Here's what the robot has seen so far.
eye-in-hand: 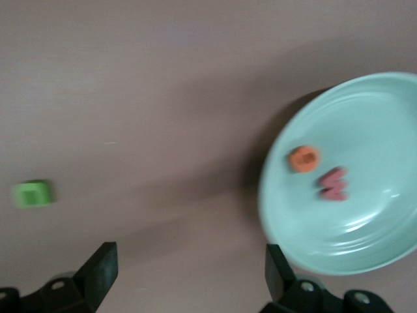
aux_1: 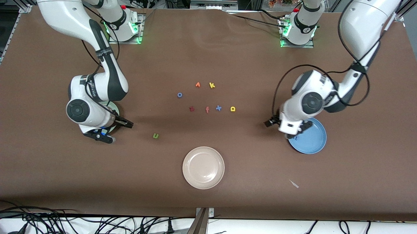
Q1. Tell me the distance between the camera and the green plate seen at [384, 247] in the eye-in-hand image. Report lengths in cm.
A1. Approximately 26.6 cm

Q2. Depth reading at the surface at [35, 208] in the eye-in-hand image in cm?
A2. Approximately 23.4 cm

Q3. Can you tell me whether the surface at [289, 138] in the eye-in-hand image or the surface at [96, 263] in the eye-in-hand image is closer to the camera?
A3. The surface at [96, 263] in the eye-in-hand image

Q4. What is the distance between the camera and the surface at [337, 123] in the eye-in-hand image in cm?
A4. Approximately 23.3 cm

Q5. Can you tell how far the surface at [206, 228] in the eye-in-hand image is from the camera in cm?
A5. Approximately 25.7 cm

